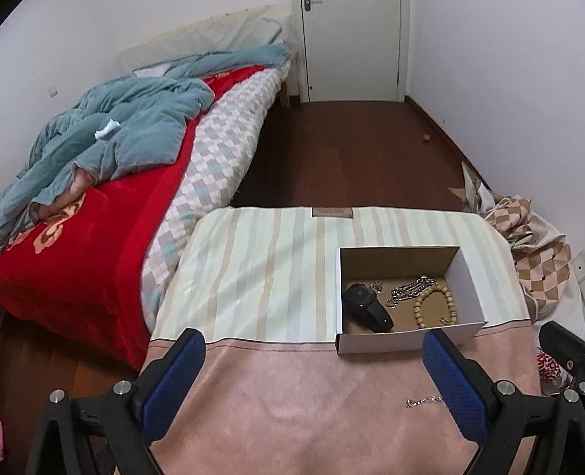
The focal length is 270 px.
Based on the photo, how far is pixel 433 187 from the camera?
121.5 centimetres

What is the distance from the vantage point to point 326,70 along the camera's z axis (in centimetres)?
193.4

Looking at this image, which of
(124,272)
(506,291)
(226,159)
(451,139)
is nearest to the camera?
(506,291)

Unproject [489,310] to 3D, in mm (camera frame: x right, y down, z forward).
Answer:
(294, 106, 313)

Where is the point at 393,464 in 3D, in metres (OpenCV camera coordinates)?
(0.108, 0.252, 0.204)

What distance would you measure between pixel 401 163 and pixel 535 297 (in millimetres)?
1050

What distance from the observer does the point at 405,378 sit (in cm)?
27.5

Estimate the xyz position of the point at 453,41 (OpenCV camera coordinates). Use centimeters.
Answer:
(90.4, -118.4, 105.4)

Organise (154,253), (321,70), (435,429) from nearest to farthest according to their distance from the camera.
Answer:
(435,429)
(154,253)
(321,70)

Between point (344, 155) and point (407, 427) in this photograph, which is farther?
point (344, 155)

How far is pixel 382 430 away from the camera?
0.778 ft

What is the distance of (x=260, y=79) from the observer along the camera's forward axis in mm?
1207

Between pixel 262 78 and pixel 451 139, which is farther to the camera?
pixel 451 139

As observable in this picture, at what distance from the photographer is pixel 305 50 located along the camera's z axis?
5.928ft

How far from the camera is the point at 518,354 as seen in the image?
0.255 metres

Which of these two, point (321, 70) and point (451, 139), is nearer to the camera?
point (451, 139)

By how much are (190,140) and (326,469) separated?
0.781 m

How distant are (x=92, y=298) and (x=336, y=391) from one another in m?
0.453

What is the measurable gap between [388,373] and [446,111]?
1724mm

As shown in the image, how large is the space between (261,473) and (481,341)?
0.331 m

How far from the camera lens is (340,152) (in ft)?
4.877

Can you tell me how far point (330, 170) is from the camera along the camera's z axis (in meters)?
1.372

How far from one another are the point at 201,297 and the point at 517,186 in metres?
1.223
